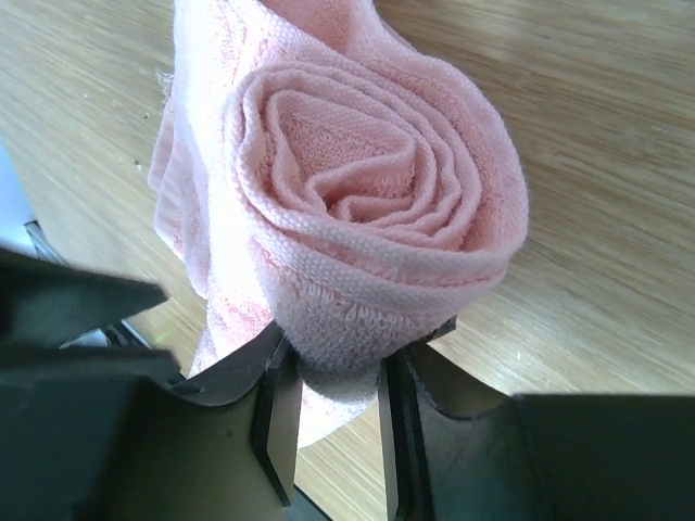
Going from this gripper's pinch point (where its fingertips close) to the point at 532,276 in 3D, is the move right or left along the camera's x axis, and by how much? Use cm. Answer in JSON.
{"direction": "right", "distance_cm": 6.5}

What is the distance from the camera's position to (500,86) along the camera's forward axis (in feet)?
0.394

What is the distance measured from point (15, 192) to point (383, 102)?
69.5 centimetres

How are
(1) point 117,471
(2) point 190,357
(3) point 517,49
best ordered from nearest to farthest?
(1) point 117,471 < (3) point 517,49 < (2) point 190,357

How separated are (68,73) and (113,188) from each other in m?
0.086

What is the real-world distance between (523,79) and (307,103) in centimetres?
6.1

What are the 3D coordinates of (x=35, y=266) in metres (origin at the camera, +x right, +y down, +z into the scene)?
(-0.138, 0.003, 0.184)

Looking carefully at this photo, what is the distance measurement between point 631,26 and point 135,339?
1.810ft

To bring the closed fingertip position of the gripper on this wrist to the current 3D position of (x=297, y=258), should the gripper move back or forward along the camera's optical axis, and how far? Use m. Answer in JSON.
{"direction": "back", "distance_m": 0.058}

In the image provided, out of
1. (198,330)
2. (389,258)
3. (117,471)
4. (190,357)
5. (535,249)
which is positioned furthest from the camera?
(190,357)

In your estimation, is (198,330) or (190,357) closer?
(198,330)

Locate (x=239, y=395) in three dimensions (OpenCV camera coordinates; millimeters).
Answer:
(-18, 22, 68)

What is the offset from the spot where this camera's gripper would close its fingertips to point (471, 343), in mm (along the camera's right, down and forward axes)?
(53, 16, 25)

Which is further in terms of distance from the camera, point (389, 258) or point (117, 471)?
point (389, 258)

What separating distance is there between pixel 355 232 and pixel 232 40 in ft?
0.266

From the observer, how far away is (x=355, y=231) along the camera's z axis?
88 mm

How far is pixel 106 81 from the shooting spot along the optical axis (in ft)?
0.860

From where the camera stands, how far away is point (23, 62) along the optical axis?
0.332m

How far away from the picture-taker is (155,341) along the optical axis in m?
0.474

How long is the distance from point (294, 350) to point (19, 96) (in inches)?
16.71

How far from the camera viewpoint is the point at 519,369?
0.542ft

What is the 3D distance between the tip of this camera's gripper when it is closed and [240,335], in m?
0.039

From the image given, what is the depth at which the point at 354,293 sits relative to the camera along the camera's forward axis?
0.090 m

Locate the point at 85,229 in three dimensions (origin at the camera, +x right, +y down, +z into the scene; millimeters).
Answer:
(-276, -32, 441)

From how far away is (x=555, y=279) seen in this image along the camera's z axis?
0.453 ft

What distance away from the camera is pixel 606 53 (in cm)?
10.2
